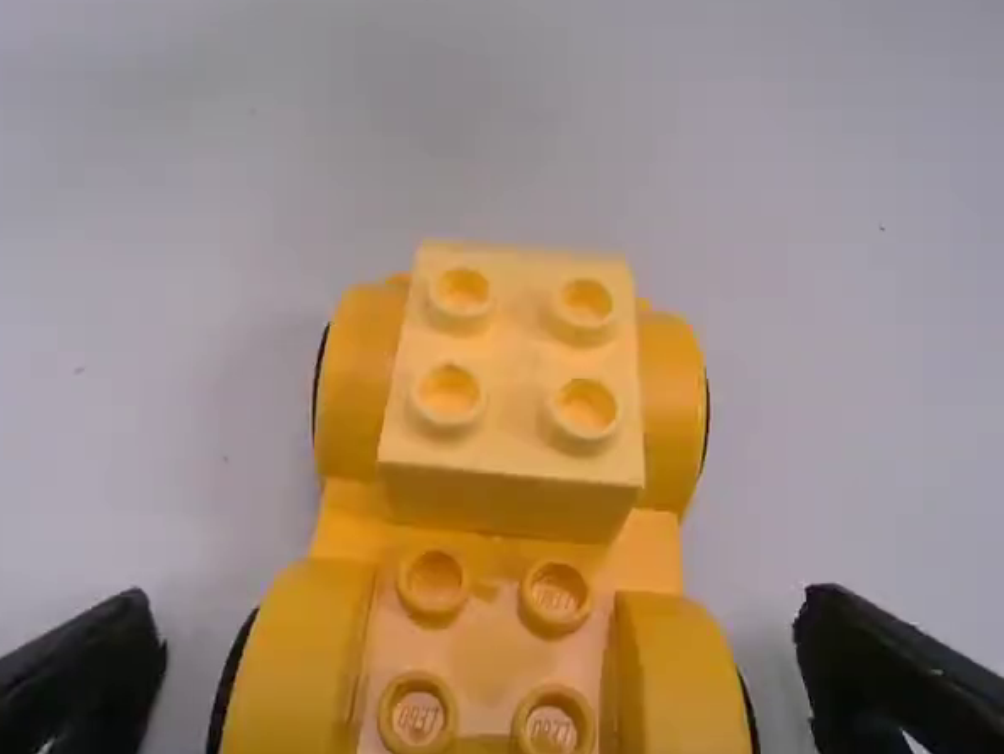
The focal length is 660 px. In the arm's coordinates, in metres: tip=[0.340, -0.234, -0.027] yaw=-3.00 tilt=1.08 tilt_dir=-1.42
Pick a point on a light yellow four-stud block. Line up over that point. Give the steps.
Light yellow four-stud block: at (514, 381)
Spot straight below the gripper: (480, 624)
Gap right in the picture ≈ 0.006 m
Gap up in the picture ≈ 0.024 m
Picture right, in the arm's axes = (cos(yaw), sin(yaw)) = (cos(-3.00), sin(-3.00)) = (-0.990, -0.141)
Picture up, in the arm's axes = (-sin(yaw), cos(yaw)) = (0.141, -0.990)
Move = gap right * picture right + gap up * picture up = 0.006 * (-0.990, -0.141) + 0.024 * (0.141, -0.990) = (-0.003, -0.025) m
Goal = tip + move = (0.340, -0.234) + (-0.003, -0.025) = (0.337, -0.259) m
Distance to move = sqrt((-0.003)^2 + (-0.025)^2) = 0.025 m
Lined up already (within 0.02 m)? 0.025 >= 0.02, so no
